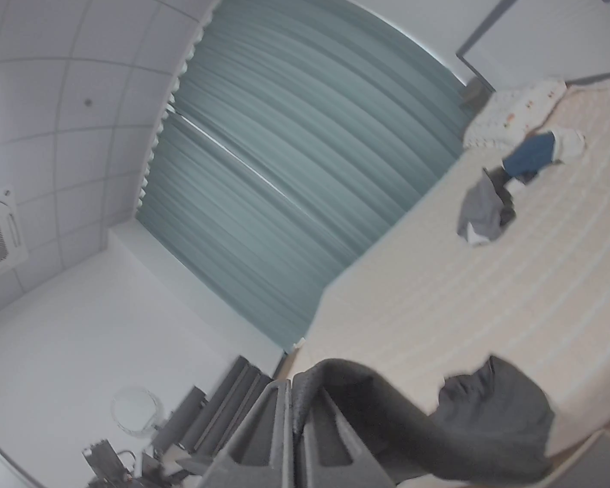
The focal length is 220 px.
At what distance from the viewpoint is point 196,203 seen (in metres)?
2.336

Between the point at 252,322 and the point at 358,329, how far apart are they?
2.221 meters

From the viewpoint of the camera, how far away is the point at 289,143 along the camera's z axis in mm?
1853

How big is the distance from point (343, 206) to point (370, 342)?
4.438 ft

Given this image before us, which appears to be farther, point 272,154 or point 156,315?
point 156,315

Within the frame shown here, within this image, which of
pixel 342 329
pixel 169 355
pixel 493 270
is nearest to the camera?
pixel 493 270

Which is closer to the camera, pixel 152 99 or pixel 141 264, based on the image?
pixel 152 99

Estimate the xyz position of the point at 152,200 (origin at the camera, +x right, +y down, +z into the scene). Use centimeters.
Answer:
(-199.1, -61.4, 252.8)

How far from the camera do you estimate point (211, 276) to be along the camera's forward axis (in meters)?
2.704

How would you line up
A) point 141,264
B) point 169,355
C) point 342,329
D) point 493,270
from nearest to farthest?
point 493,270 → point 342,329 → point 169,355 → point 141,264

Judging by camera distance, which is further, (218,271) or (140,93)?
(218,271)

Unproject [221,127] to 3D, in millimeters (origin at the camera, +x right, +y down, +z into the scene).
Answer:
(-788, -1138, 1944)

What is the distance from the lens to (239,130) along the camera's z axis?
1.913 m

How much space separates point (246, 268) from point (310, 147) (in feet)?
4.784

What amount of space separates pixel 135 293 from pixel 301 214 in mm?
2303

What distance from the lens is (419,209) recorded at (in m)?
1.339

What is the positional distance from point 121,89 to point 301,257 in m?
2.361

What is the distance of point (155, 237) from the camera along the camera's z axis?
107.91 inches

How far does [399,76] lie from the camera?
4.723 feet

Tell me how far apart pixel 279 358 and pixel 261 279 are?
116.0cm

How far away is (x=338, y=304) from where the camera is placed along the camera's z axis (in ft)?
4.505

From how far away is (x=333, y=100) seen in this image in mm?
1635

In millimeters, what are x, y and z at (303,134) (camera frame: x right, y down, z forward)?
(-5, -928, 1796)
